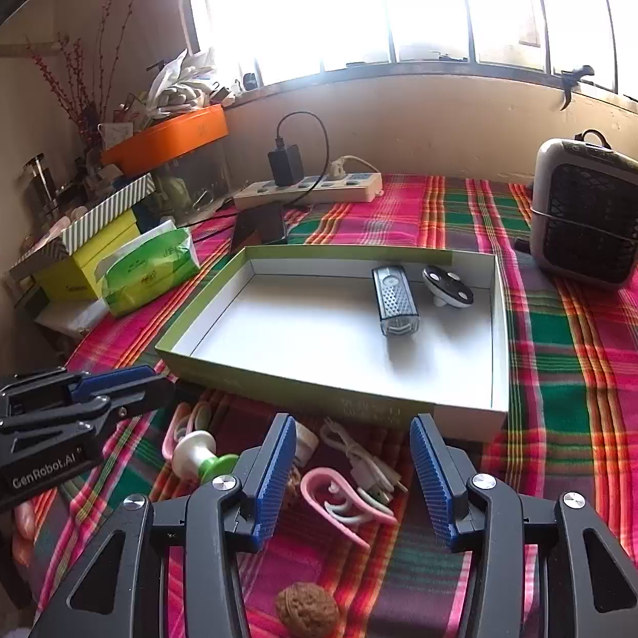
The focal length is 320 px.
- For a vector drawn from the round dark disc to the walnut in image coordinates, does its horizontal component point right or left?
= left
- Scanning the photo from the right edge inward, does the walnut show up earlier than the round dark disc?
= no
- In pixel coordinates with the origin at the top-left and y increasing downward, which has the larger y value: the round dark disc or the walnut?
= the walnut
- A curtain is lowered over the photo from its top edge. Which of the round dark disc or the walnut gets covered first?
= the round dark disc
